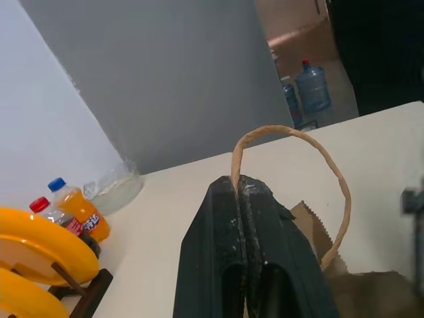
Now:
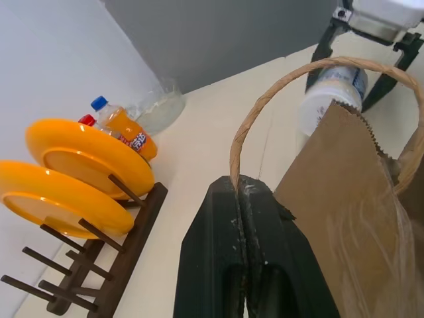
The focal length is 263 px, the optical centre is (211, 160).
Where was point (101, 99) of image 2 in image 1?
[59, 180]
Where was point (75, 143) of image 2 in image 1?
[20, 231]
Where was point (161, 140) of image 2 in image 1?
[115, 221]
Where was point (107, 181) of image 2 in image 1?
[50, 269]
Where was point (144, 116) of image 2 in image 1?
[100, 196]
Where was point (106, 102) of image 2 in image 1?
[64, 183]
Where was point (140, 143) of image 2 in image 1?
[93, 224]
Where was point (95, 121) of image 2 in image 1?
[48, 203]
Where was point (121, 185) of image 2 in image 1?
[63, 273]
